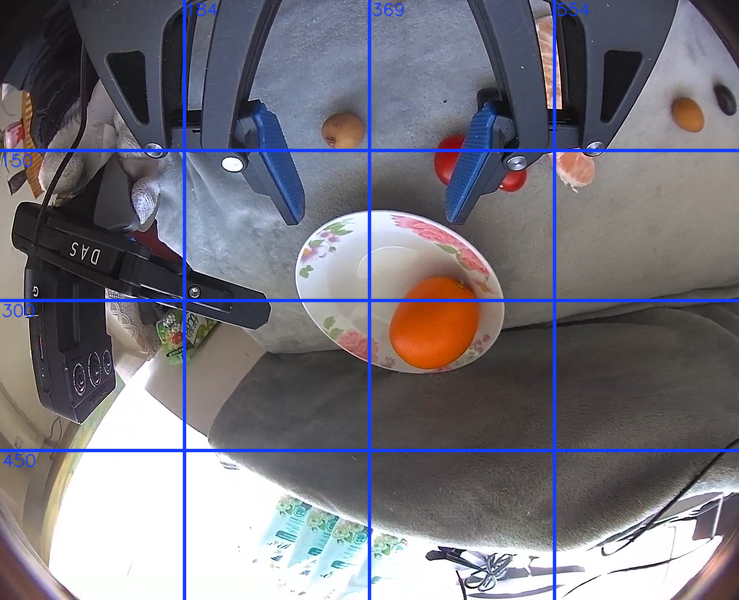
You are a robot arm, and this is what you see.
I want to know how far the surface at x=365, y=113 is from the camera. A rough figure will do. about 16cm
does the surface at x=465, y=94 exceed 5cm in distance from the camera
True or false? true
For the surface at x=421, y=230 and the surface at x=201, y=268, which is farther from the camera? the surface at x=201, y=268
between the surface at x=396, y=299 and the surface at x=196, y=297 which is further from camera the surface at x=396, y=299
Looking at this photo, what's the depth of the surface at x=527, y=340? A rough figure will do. about 23cm
